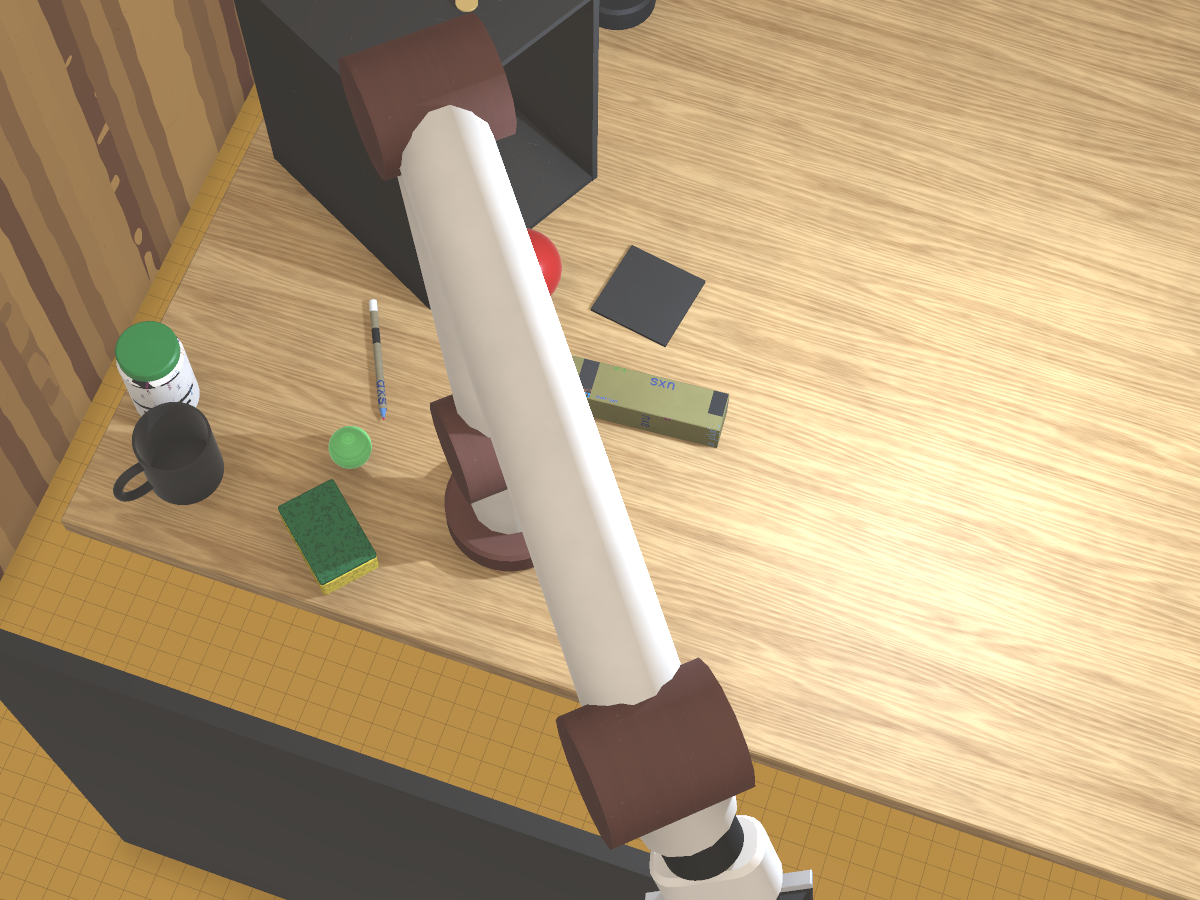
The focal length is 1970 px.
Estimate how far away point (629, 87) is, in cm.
219.0
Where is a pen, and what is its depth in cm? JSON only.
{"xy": [378, 357], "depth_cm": 203.5}
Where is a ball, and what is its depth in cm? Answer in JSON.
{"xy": [350, 447], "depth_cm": 195.6}
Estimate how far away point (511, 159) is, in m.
2.140
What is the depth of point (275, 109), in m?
2.026
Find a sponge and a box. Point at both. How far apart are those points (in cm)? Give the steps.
Sponge: at (328, 536), depth ≈ 192.3 cm
Box: at (653, 402), depth ≈ 197.8 cm
Offset across the image ≈ 34.5 cm
Depth offset = 197.8 - 192.3 = 5.5 cm
Distance = √(offset across the image² + depth offset²) = √(34.5² + 5.5²) = 34.9 cm
